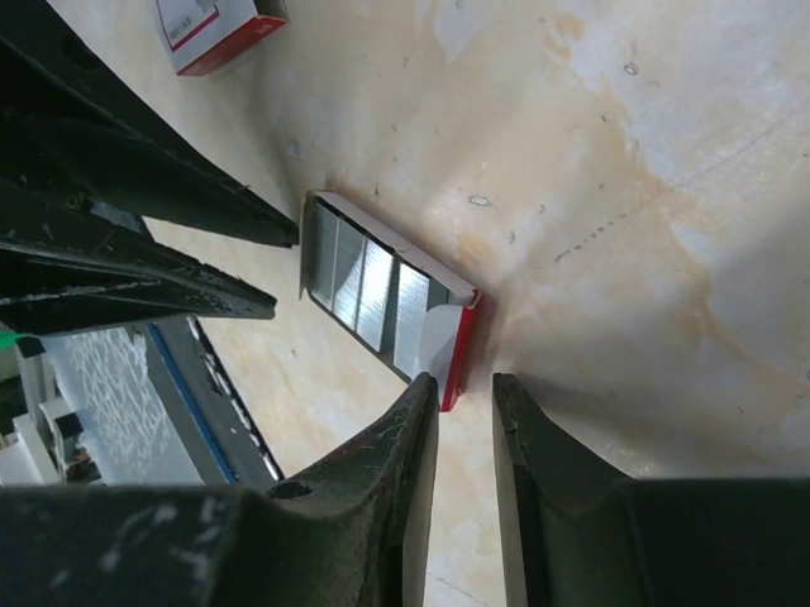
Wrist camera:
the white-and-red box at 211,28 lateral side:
Left.
